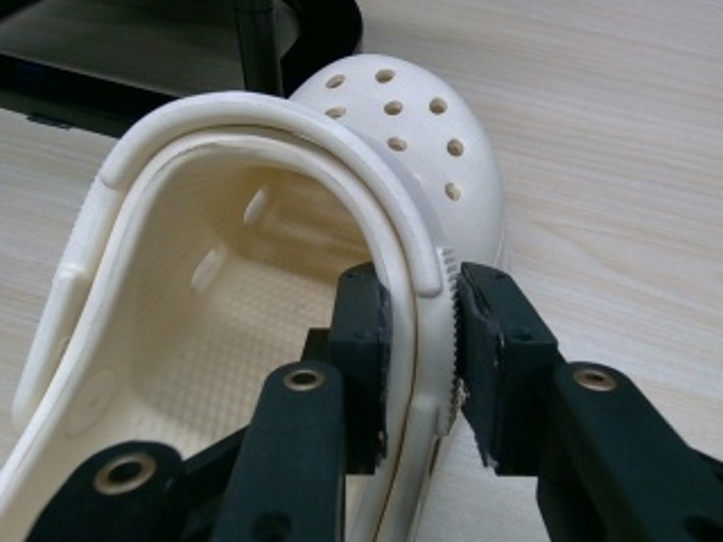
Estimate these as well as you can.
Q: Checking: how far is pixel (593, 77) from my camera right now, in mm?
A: 320 millimetres
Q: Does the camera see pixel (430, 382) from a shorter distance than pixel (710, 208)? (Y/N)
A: Y
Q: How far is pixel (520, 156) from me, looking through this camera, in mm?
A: 265 millimetres
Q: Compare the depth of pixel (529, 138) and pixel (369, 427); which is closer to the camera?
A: pixel (369, 427)
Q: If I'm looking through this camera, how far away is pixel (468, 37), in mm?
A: 345 millimetres
